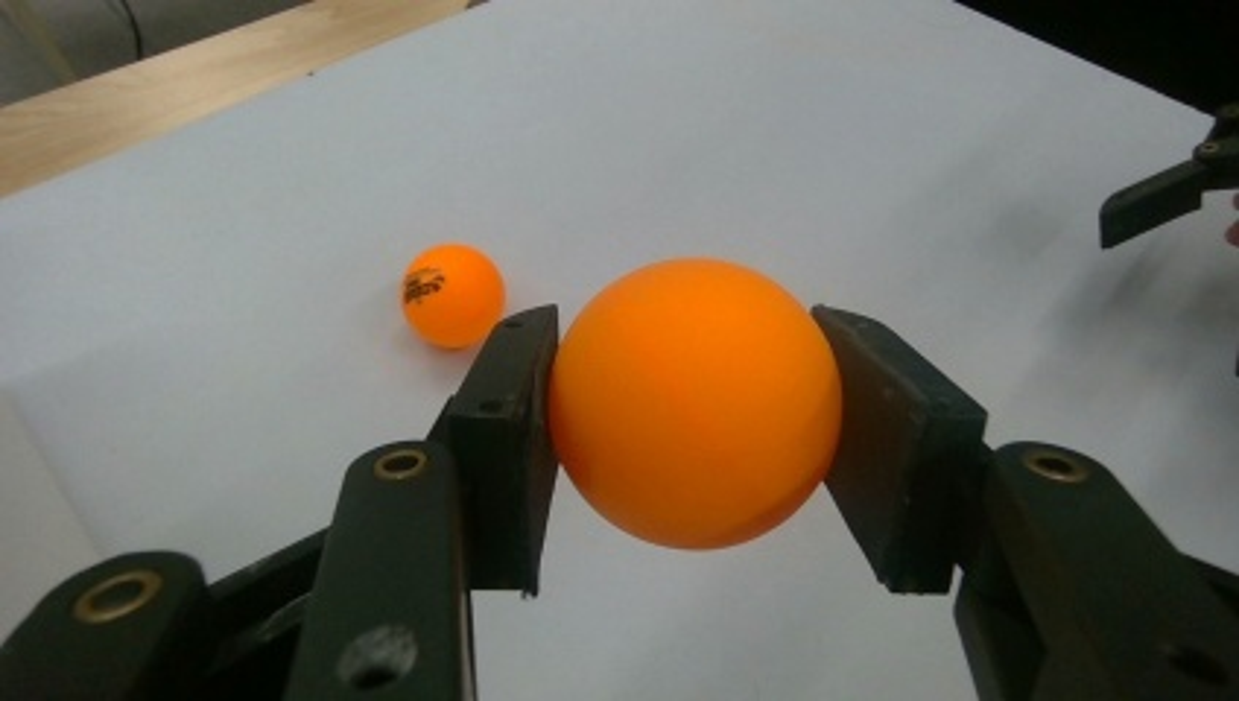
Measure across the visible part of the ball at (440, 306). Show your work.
Physical size ≈ 3.7 cm
Opposite edges: (416, 331), (486, 261)
Size in the image = √((486 − 416)² + (331 − 261)²) = 99 px
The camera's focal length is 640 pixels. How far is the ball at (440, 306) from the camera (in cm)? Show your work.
Depth = focal length × physical size / size in the image = 640 × 3.7 / 99 = 23.9 cm
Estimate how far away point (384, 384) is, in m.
0.248
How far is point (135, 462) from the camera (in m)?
0.223
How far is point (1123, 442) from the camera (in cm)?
26.1
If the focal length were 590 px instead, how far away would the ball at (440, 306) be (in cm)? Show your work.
Depth = focal length × physical size / size in the image = 590 × 3.7 / 99 = 22.1 cm
